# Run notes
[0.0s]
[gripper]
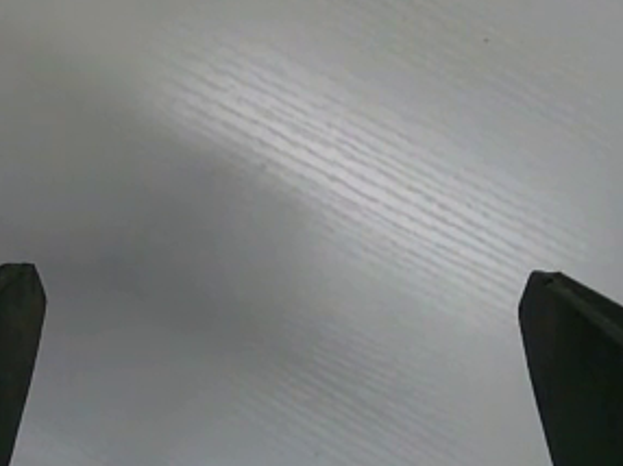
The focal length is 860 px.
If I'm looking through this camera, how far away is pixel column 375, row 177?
33.5 cm
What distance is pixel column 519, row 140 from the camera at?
33.9 cm
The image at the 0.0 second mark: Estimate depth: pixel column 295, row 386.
33.9 cm
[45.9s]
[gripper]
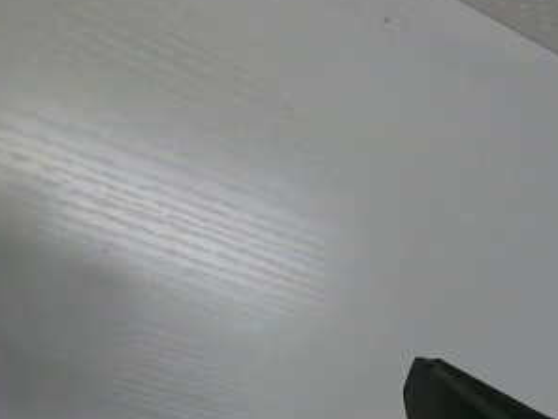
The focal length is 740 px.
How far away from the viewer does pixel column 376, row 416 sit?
34.9 cm
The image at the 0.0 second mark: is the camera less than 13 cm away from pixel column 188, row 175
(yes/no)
No
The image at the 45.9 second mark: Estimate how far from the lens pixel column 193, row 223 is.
31.7 cm
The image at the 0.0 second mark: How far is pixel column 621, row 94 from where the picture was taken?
34.1 cm
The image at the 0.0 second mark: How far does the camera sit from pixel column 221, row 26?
32.4 cm
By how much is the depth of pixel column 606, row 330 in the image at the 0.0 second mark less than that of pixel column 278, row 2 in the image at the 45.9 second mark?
21.4 cm
